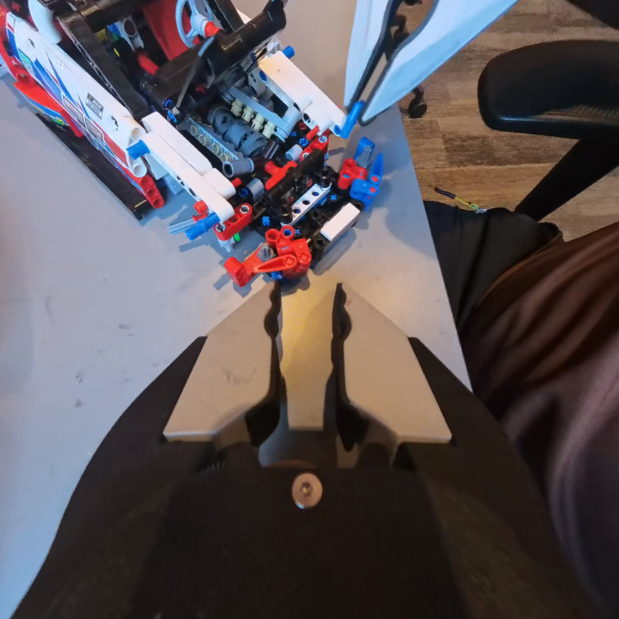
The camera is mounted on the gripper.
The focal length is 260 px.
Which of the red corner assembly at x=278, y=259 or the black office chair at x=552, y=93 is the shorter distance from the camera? The red corner assembly.
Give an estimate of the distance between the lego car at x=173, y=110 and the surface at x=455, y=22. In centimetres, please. Around 12 centimetres.
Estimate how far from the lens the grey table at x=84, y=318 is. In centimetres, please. Around 14 centimetres.
